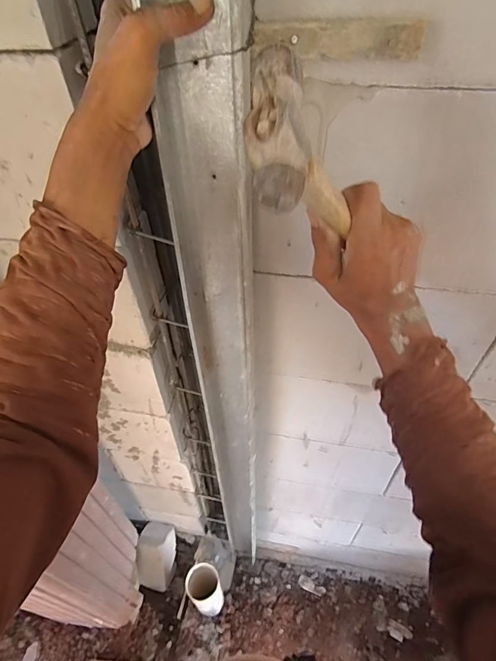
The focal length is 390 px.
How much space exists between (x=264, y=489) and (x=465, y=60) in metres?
0.90

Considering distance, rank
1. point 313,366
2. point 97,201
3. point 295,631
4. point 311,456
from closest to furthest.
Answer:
point 97,201 → point 313,366 → point 311,456 → point 295,631

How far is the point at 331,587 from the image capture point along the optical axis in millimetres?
1319

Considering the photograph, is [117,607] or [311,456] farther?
[117,607]

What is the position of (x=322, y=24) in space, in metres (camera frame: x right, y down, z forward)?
(0.054, -0.223, 0.284)

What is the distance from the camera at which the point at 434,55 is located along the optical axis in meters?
0.29

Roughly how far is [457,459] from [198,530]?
1.25m

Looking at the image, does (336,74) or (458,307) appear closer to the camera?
(336,74)

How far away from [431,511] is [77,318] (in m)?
0.32

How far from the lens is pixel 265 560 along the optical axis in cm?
139.1

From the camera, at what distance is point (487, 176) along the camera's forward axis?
0.35 metres

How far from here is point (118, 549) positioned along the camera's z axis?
3.369ft

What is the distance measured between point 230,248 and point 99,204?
165 millimetres

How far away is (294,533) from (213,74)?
3.938 feet

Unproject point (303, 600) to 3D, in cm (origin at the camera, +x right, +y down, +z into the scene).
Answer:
(18.2, 89.3, 129.3)

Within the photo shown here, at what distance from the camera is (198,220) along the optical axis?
1.368 ft

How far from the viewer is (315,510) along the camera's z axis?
103.8 cm

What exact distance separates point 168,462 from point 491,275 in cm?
81.2

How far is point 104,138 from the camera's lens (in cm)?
29.2

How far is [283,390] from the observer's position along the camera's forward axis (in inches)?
25.56

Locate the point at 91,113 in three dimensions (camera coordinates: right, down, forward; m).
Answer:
(-0.113, -0.157, 0.282)

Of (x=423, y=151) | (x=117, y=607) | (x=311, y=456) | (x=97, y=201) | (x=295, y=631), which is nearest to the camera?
(x=97, y=201)

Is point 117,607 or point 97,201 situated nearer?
point 97,201
